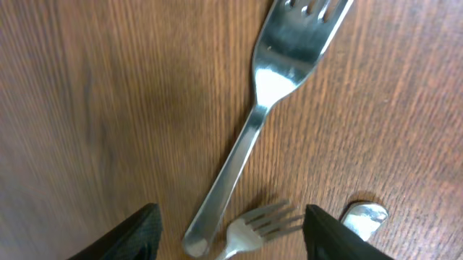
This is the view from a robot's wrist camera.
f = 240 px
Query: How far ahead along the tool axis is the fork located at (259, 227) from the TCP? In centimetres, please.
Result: 3.3 centimetres
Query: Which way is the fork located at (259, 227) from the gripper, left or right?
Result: right
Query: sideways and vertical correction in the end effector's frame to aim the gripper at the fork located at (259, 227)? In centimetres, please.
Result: right: 1.8 centimetres and down: 4.3 centimetres
